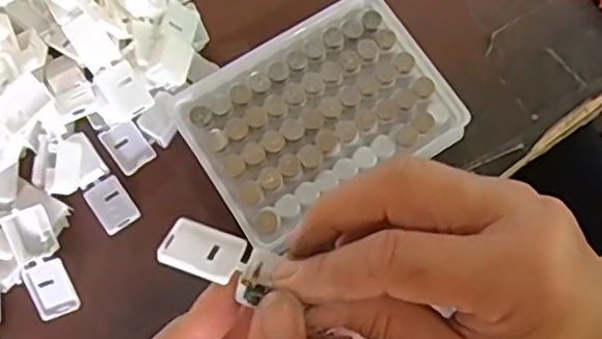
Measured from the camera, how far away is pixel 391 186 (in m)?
0.211

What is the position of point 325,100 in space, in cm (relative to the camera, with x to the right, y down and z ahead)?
(1.3, -3.6, 34.2)

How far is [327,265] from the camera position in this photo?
21.4 cm

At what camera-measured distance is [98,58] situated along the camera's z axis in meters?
0.336

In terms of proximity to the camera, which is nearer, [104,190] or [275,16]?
[104,190]

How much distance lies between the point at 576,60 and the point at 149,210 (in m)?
0.255

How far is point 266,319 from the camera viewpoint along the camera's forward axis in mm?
221

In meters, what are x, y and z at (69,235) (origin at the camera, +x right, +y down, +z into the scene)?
(-0.120, 0.034, 0.346)

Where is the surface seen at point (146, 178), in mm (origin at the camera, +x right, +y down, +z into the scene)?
(-83, 5, 356)

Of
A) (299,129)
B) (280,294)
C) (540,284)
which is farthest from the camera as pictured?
(299,129)

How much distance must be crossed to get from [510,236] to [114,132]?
23.1 cm

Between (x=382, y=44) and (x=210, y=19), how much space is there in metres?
0.105

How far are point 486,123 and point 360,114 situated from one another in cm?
7.8

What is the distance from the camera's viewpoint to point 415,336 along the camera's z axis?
0.725 ft

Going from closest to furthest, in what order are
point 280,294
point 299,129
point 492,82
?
point 280,294
point 299,129
point 492,82

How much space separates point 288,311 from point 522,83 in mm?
222

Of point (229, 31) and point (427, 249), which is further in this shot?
point (229, 31)

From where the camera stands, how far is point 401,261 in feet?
0.655

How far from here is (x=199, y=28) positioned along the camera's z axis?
1.209 feet

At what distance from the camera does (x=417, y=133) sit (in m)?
0.333

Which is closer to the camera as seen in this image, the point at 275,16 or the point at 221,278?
the point at 221,278

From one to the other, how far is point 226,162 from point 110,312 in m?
0.094

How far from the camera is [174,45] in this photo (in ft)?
1.123
